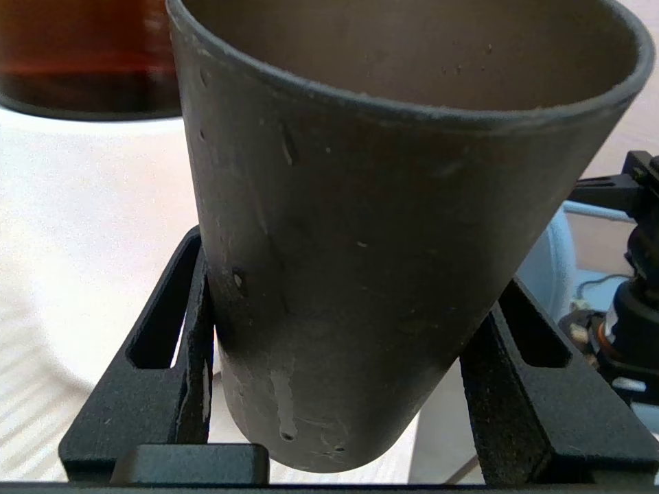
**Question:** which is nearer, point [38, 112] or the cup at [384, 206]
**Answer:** Between point [38, 112] and the cup at [384, 206], the one that comes first in depth is the cup at [384, 206].

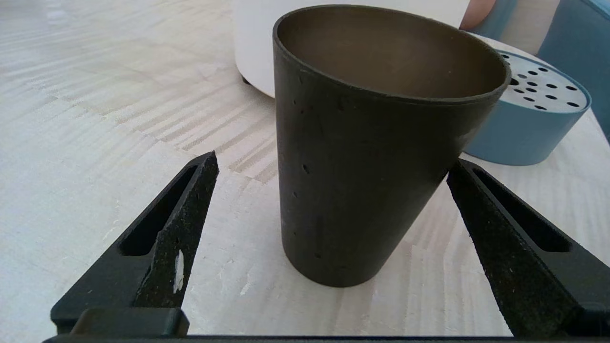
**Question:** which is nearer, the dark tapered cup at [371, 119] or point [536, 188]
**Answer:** Between the dark tapered cup at [371, 119] and point [536, 188], the one that comes first in depth is the dark tapered cup at [371, 119].

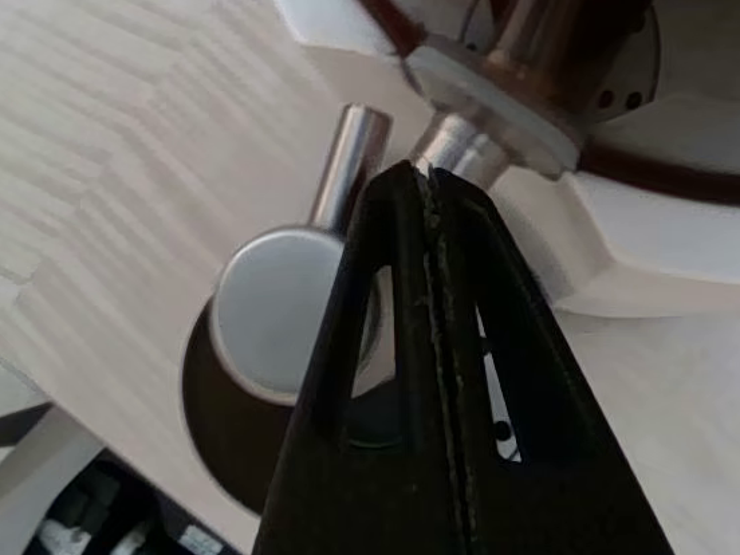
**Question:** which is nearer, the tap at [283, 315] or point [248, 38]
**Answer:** Between the tap at [283, 315] and point [248, 38], the one that comes first in depth is the tap at [283, 315].

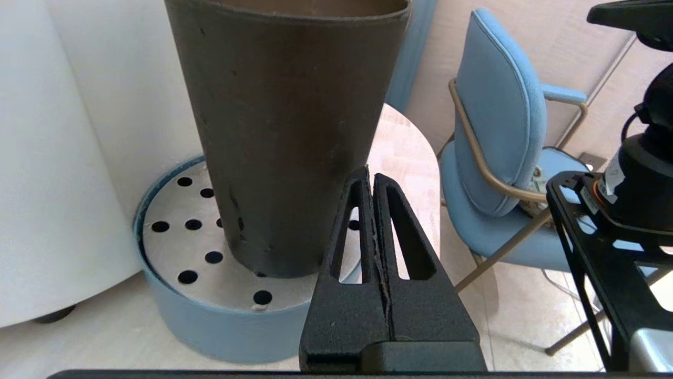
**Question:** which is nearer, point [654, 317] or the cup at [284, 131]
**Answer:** Between point [654, 317] and the cup at [284, 131], the one that comes first in depth is the cup at [284, 131].

